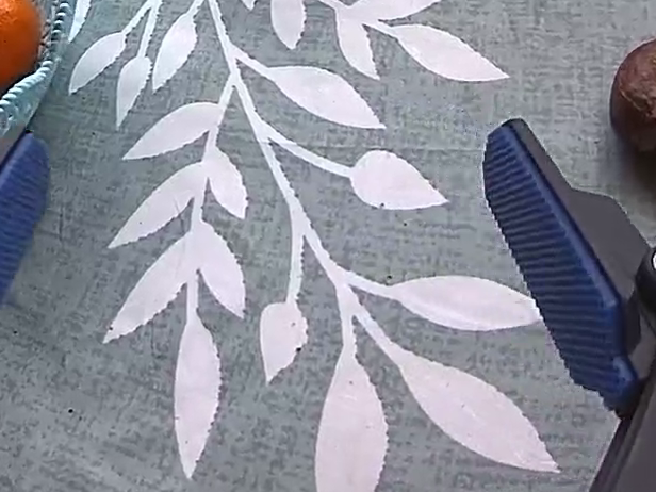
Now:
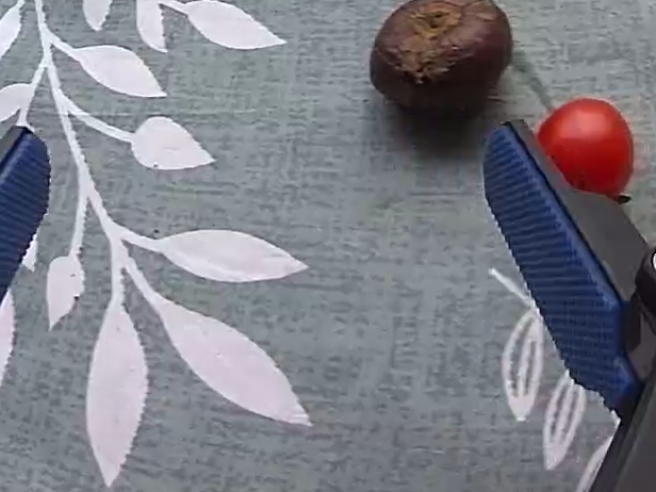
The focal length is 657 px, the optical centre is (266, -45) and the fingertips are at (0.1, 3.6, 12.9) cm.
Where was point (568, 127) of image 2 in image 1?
out of view
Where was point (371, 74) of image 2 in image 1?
[608, 116]
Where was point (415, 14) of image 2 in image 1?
out of view
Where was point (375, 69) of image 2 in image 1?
[617, 113]
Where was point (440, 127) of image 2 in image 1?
out of view
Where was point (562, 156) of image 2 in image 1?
out of view
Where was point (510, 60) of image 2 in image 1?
out of view
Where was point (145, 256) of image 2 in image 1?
[378, 303]
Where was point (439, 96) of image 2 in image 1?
out of view
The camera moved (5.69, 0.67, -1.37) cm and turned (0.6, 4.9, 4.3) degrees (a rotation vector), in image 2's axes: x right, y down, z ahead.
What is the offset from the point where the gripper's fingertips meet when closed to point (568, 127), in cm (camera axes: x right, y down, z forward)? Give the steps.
Same point in image 1: out of view, so can't triangulate
Estimated depth: about 14.3 cm
Right of the camera: about 7.3 cm
Down from the camera: about 4.2 cm
Offset = (right, down, depth) - fingertips = (7.3, 4.2, 14.3) - (0.1, 3.6, 12.9) = (7.2, 0.6, 1.4) cm
Between the fingers? no
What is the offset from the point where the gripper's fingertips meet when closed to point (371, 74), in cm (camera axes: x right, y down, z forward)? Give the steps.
Same point in image 1: (608, 116)
Lens distortion: too large to triangulate
Estimated depth: about 18.1 cm
Right of the camera = (x - centre x) * depth / focal length = (371 - 266) * 18.1 / 657 = 2.9 cm
Down from the camera = (y - centre y) * depth / focal length = (74 - (-45)) * 18.1 / 657 = 3.3 cm
Offset = (right, down, depth) - fingertips = (2.9, 3.3, 18.1) - (0.1, 3.6, 12.9) = (2.8, -0.3, 5.2) cm
Between the fingers? no
